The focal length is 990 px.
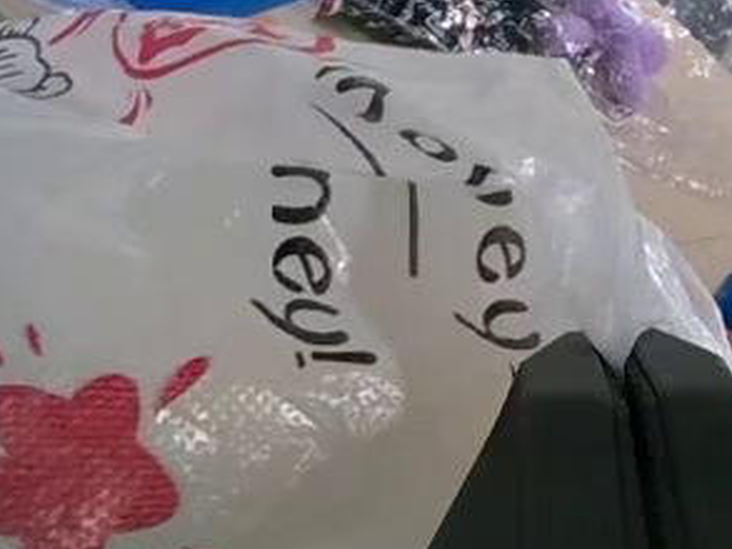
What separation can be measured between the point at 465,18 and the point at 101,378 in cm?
39.8

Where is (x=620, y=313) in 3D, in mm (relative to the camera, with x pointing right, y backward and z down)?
(28, -104, 4)

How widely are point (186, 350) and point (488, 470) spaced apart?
0.05 metres

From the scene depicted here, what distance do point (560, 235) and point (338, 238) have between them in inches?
1.08

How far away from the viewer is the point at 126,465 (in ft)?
0.36

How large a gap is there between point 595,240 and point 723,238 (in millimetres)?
422

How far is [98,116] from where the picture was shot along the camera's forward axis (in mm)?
136

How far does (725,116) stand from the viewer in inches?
25.10

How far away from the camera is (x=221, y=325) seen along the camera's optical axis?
11.7cm

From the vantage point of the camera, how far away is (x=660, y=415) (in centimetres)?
7.6

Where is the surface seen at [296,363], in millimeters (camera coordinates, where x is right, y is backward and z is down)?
(-8, -115, 10)

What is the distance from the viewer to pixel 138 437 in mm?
110

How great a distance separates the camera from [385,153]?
12.9cm

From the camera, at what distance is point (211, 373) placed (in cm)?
11.4

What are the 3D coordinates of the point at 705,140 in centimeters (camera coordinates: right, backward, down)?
(21.0, -58.6, -8.3)

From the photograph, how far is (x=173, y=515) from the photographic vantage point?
108 mm

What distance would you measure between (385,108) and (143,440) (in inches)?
2.13

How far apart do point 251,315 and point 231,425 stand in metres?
0.01
